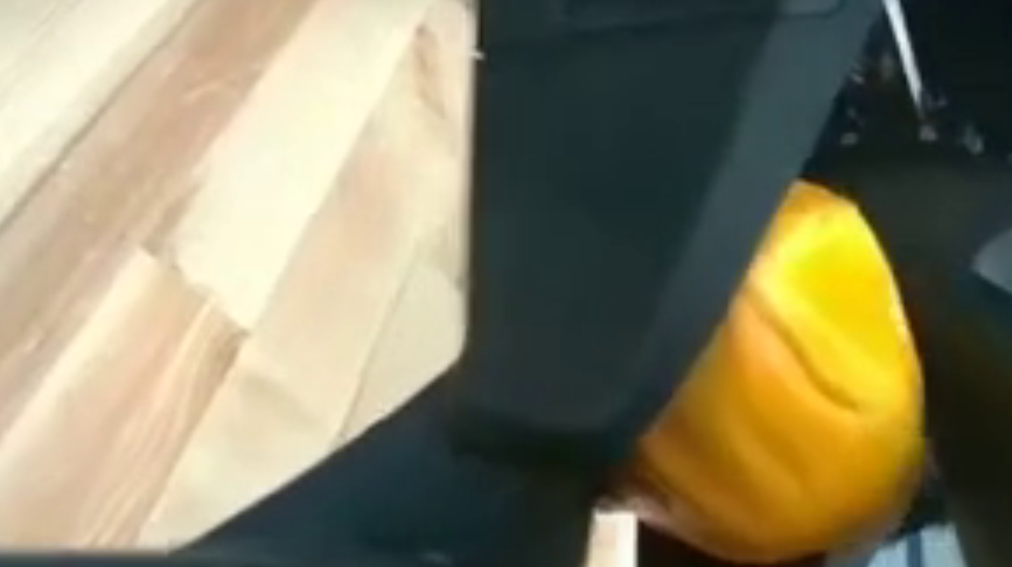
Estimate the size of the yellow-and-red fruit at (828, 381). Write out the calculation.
True size ~ 2.7 cm
Edge pixels: (723, 558), (892, 276)
Size in pixels = sqrt((892 - 723)**2 + (558 - 276)**2) = 329 px
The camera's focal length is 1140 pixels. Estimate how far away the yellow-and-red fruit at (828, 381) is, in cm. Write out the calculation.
Distance from the camera = focal length * true size / size in pixels = 1140 * 2.7 / 329 = 9.4 cm
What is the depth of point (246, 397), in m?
0.35
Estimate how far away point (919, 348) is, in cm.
10.3
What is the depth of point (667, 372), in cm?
8.4
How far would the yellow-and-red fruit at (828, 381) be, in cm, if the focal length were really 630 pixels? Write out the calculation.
Distance from the camera = focal length * true size / size in pixels = 630 * 2.7 / 329 = 5.2 cm
